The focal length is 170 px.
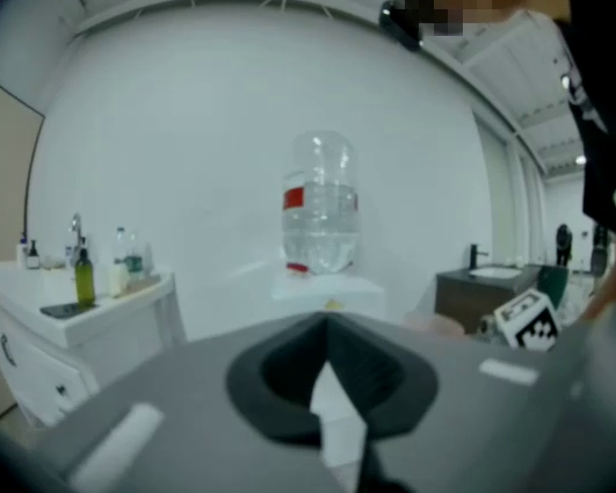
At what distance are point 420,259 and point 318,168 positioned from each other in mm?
823

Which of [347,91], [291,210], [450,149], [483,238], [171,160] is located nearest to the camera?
[291,210]

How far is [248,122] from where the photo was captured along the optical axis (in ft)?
2.20

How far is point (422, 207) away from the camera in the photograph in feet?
2.92

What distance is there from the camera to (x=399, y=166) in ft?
2.76

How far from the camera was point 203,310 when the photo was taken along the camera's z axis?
693 mm

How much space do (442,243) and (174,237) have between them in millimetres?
1453

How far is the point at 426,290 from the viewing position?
92.9 centimetres

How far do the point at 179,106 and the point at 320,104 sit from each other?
71.9cm

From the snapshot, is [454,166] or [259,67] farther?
[454,166]

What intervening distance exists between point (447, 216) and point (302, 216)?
1.05m

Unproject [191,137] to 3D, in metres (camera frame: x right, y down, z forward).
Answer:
(-0.537, -0.473, 0.630)

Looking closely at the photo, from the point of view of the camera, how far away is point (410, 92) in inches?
33.10

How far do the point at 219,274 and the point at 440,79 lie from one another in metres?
2.31

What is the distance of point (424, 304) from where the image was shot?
934mm

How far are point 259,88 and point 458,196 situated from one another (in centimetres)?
145.5

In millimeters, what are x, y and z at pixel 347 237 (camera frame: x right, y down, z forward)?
(117, -27, 510)

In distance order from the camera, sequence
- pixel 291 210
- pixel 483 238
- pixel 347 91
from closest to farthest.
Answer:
pixel 291 210
pixel 347 91
pixel 483 238

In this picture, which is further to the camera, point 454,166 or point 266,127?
point 454,166

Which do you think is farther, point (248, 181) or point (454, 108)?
point (454, 108)

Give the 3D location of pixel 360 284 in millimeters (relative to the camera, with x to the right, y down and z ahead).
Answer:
(147, 112, 485)

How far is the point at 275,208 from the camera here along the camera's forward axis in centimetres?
73.0

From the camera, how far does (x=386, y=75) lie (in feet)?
2.61
